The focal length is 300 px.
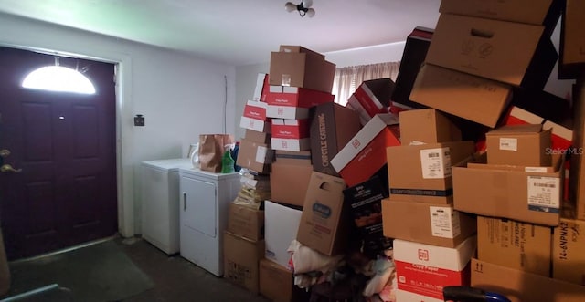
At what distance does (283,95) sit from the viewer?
2.21 m

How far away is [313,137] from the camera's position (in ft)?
7.00

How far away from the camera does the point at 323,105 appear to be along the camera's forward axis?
6.68 feet

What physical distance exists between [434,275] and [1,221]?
3617 mm

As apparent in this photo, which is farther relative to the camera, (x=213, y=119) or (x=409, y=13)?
(x=213, y=119)

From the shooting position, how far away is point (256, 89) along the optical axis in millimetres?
2529

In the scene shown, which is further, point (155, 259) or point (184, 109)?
point (184, 109)

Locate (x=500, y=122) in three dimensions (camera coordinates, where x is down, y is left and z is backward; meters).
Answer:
(-0.13, -0.97, -1.42)

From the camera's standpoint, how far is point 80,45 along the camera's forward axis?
10.1 ft

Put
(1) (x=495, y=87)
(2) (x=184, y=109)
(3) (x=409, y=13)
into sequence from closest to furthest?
(1) (x=495, y=87) < (3) (x=409, y=13) < (2) (x=184, y=109)

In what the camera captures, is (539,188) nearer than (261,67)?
Yes

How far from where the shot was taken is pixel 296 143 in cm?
217

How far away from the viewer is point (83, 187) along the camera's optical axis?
10.7 feet

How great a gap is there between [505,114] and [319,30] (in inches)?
77.2

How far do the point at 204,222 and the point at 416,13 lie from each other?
8.37ft

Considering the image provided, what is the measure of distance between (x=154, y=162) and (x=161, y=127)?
57 centimetres

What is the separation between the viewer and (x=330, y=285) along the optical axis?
175 centimetres

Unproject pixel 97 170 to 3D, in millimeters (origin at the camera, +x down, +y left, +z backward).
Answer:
(212, 2153, -3359)

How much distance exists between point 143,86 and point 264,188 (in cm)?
212

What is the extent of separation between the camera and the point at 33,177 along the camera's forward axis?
2953 millimetres

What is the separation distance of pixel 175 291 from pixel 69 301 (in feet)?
3.08

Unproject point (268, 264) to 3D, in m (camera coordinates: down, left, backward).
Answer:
(0.88, 0.19, -2.38)

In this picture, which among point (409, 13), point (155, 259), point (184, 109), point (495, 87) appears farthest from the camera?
point (184, 109)
